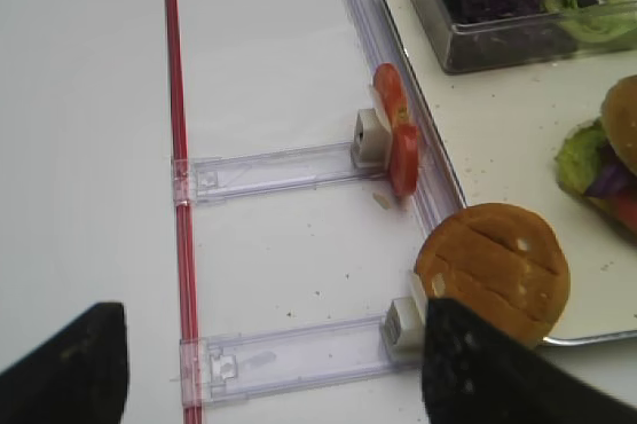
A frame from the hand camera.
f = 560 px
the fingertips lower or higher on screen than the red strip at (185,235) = Lower.
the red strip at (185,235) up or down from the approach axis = Down.
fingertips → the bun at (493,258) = 8.6in.
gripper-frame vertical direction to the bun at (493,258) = Down.
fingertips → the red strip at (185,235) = 10.4in.
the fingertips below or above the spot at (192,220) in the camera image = Below.
